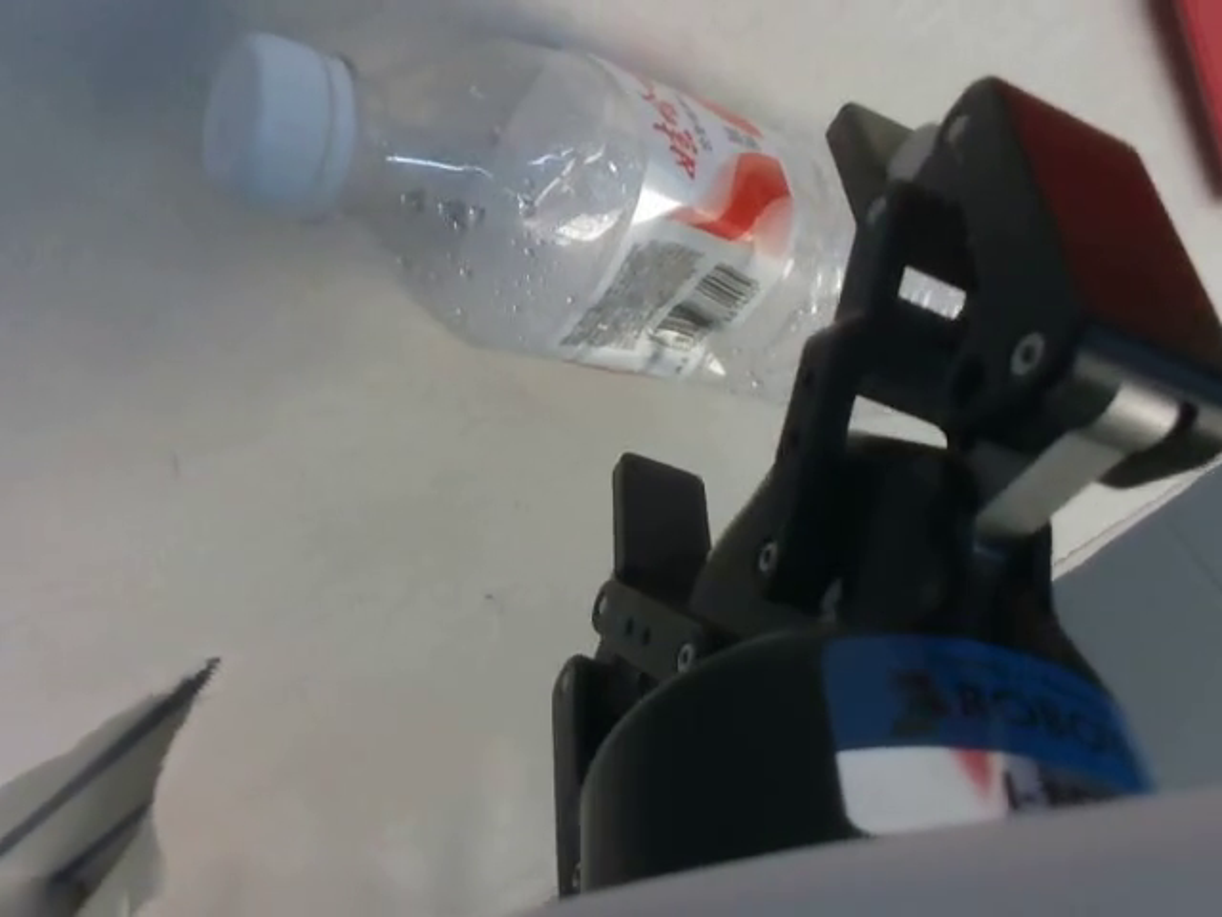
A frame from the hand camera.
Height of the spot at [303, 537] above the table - 0.0 in
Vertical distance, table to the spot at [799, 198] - 1.9 in
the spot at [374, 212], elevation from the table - 1.8 in
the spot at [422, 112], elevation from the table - 1.4 in
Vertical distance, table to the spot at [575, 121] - 1.7 in
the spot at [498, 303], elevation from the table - 2.2 in
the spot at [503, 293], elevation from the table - 2.2 in
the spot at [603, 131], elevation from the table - 1.8 in
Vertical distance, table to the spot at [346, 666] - 0.0 in
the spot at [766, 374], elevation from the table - 2.3 in
